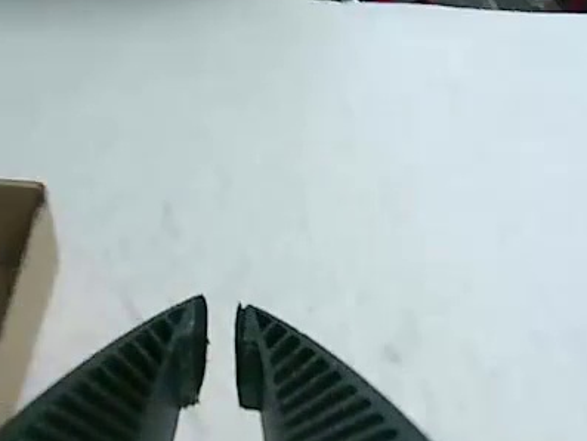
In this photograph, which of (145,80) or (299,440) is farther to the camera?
(145,80)

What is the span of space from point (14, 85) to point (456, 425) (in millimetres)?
304

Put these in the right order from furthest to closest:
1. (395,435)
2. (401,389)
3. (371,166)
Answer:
(371,166)
(401,389)
(395,435)

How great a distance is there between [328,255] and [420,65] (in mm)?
171

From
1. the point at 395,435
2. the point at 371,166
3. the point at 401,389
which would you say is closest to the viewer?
the point at 395,435

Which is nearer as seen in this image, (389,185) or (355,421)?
(355,421)

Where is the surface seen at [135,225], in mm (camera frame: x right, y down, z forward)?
(-79, 3, 327)

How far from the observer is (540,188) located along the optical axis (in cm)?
37.3

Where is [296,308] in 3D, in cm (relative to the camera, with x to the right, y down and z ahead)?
(0.1, 4.0, 30.5)

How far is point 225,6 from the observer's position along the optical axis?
460 millimetres

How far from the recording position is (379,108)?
15.90 inches

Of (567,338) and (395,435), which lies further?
(567,338)

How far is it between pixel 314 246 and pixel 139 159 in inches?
4.24

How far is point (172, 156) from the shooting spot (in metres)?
0.361

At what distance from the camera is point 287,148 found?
374 mm

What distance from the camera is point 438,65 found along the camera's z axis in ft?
1.431

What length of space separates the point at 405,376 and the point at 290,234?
0.089 m

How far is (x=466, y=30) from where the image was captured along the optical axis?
464mm

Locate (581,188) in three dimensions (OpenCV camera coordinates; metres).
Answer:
(0.157, -0.017, 0.376)

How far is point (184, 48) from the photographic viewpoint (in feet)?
1.398

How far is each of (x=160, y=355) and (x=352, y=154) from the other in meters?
0.273

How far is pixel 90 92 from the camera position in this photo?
0.389 metres

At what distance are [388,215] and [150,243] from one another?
4.83 inches
